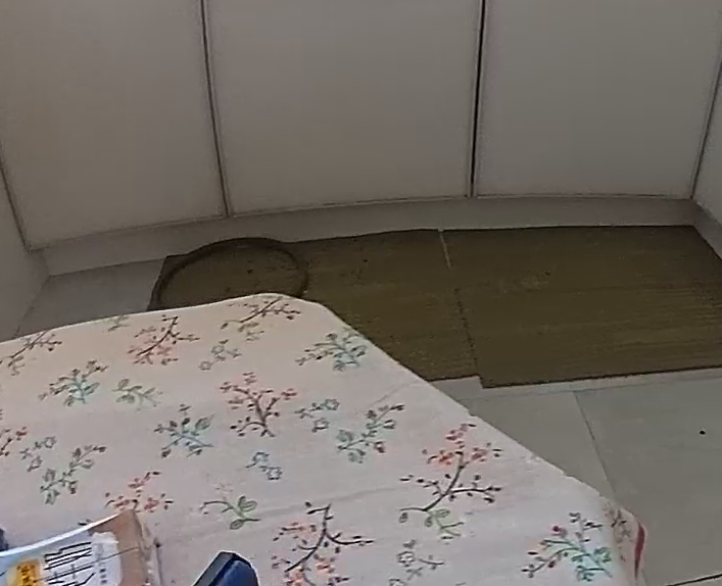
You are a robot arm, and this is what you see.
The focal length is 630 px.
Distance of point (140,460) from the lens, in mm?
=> ~372 millimetres
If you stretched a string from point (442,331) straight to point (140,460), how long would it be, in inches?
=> ~22.4 inches
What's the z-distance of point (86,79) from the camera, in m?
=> ~0.878 metres
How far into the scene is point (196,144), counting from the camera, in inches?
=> ~37.6 inches
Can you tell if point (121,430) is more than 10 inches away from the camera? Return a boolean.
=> true
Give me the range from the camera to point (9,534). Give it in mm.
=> ~331 millimetres
